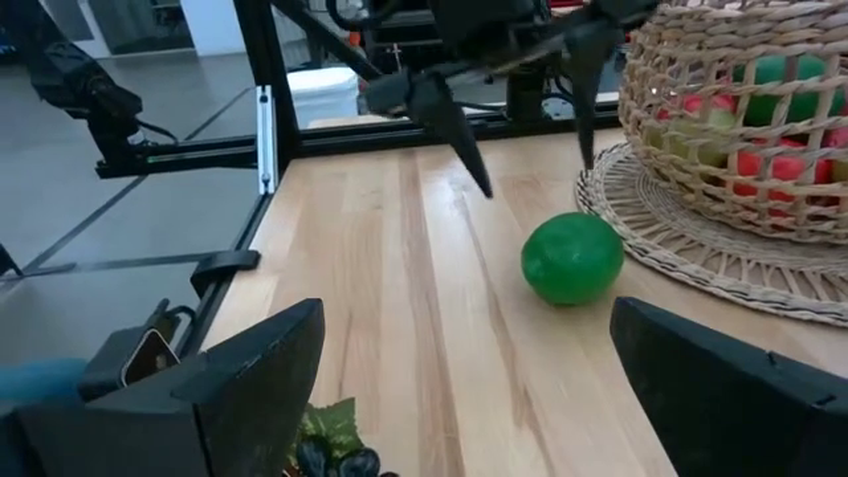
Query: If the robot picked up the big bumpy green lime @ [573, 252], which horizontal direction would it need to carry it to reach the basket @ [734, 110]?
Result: right
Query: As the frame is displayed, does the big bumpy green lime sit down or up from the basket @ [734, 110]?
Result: down
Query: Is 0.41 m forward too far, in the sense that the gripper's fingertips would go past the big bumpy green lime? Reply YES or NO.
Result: YES
